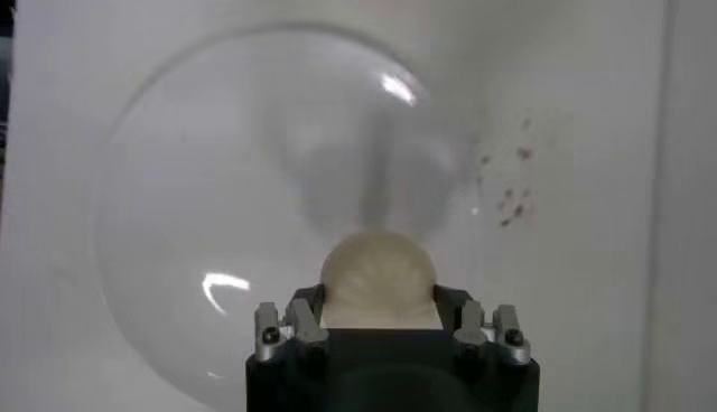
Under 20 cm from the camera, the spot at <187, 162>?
no
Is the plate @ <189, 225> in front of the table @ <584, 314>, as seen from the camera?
yes
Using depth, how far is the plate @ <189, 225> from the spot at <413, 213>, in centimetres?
19.5 cm
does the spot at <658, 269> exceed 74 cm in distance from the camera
no
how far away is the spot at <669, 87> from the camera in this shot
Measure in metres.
0.379 m
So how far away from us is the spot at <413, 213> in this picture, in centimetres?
33.7 cm
